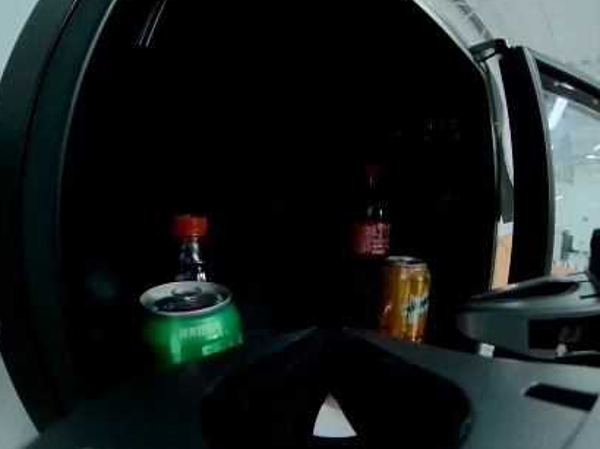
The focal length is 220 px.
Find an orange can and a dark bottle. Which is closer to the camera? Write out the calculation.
Orange can: pixel (404, 281), depth ≈ 22.9 cm
Dark bottle: pixel (369, 228), depth ≈ 28.2 cm
Depths: 22.9 < 28.2
Closer to the camera: orange can
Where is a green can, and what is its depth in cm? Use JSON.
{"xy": [193, 319], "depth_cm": 9.5}
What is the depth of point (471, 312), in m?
0.125
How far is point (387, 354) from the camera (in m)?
0.072
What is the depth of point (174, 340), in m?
0.087
